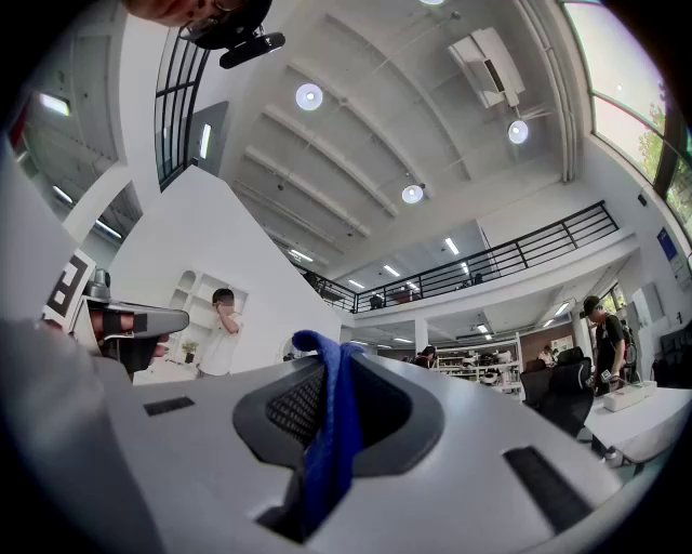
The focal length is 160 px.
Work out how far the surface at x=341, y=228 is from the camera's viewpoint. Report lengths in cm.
I'd say 710.4 centimetres.

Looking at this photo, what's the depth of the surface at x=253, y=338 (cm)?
Depth: 214.6 centimetres.

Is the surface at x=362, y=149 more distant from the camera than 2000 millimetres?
Yes

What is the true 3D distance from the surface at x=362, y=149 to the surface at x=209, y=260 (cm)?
Looks like 496.0 centimetres.

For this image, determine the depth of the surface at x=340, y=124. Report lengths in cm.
Its depth is about 367.9 centimetres.

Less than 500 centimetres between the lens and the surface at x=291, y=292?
Yes

